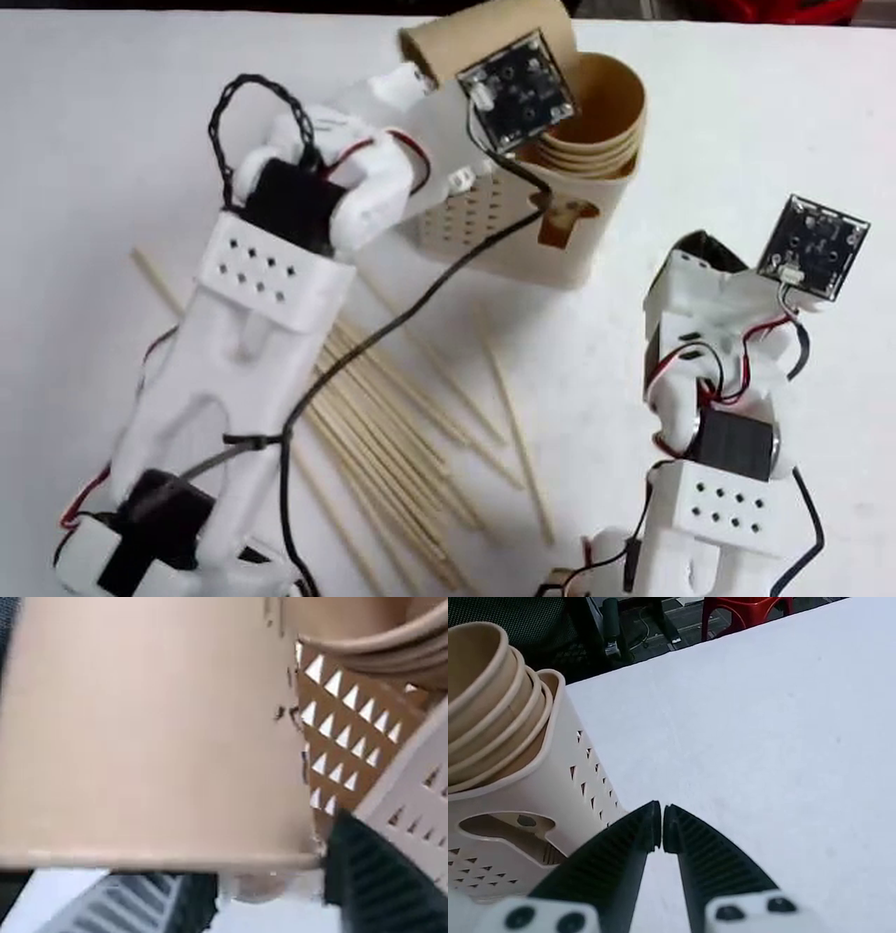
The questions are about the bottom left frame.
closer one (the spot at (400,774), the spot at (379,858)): The spot at (379,858).
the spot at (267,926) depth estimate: 319 mm.
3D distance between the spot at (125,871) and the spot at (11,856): 23 mm.
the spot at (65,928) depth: 97 mm.
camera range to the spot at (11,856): 118 mm.
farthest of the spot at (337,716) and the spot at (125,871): The spot at (337,716).
